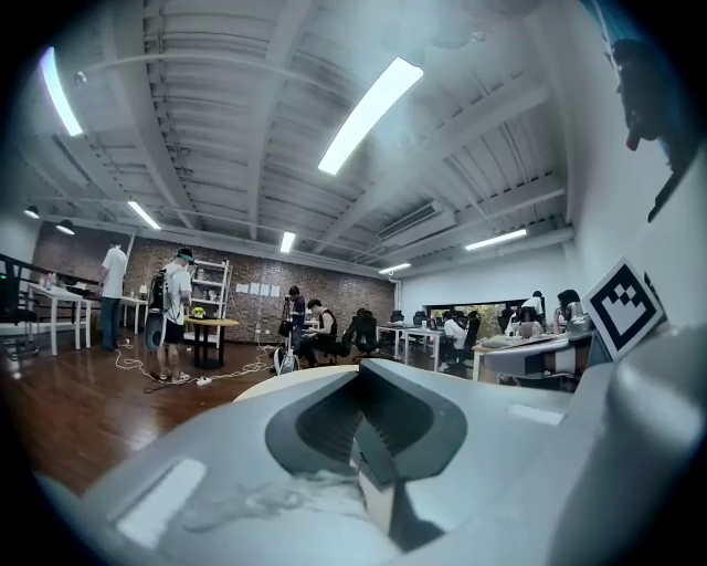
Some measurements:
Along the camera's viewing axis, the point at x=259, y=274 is 4140 mm out.
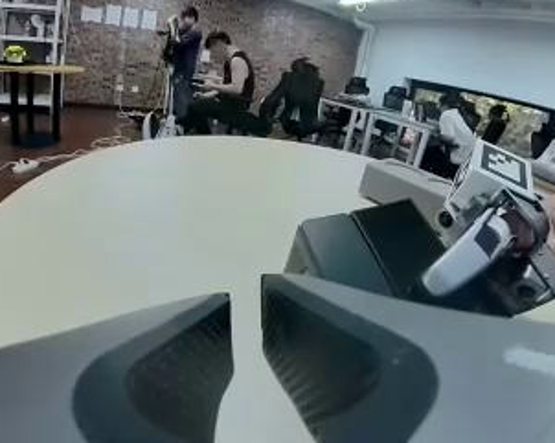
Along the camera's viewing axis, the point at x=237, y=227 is 380 mm out.
